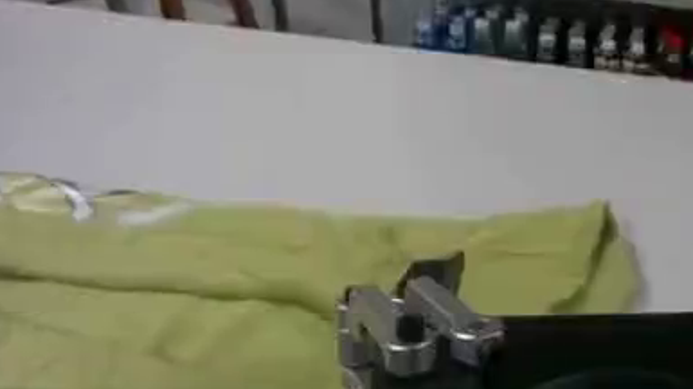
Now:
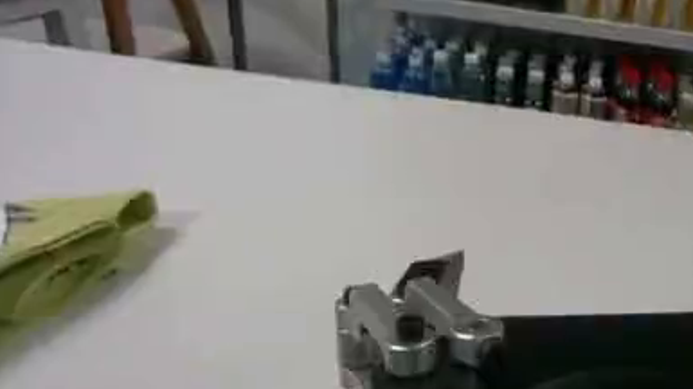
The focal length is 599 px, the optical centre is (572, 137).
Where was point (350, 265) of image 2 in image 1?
[420, 219]
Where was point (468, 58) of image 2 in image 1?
[509, 26]
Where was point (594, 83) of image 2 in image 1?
[637, 49]
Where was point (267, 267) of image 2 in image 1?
[341, 220]
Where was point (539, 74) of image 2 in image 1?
[580, 41]
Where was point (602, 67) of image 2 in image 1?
[643, 33]
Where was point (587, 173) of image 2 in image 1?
[645, 131]
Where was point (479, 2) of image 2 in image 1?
out of view
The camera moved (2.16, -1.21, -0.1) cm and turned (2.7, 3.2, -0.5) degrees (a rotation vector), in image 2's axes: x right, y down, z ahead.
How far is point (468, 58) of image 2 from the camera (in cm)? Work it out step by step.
Same point in image 1: (509, 26)
Lens distortion: small
Corrected for the turn = (509, 26) rotated by (-2.7, -3.2, 0.5) degrees = (476, 54)
Shift in x = 476 - 468 = 8 px, too small to triangulate
Depth ≈ 139.0 cm
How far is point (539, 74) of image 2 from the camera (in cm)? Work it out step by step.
Same point in image 1: (580, 41)
Lens distortion: small
Corrected for the turn = (580, 41) rotated by (-2.7, -3.2, 0.5) degrees = (547, 70)
Shift in x = 547 - 539 = 8 px, too small to triangulate
Depth ≈ 139.9 cm
